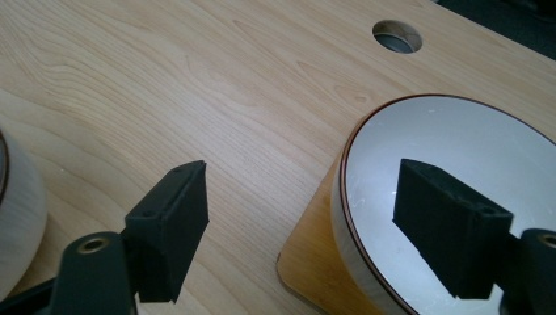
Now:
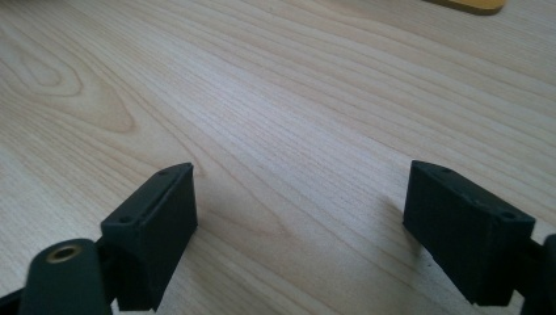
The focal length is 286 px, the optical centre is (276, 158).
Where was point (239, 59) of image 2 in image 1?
out of view
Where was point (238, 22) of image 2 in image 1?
out of view
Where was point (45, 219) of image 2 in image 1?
out of view
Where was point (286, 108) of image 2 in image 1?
out of view
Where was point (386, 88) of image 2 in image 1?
out of view
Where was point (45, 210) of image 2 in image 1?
out of view
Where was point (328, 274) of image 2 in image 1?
out of view
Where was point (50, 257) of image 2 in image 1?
on the gripper
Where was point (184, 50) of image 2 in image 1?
out of view
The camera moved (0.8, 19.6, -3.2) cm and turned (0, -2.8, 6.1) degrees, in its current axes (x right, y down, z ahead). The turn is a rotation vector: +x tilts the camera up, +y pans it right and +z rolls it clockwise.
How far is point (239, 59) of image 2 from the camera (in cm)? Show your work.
In image 1: out of view, so can't triangulate
Depth by eye ≈ 14.4 cm
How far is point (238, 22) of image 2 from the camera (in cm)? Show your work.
In image 1: out of view, so can't triangulate
Depth by eye ≈ 15.8 cm
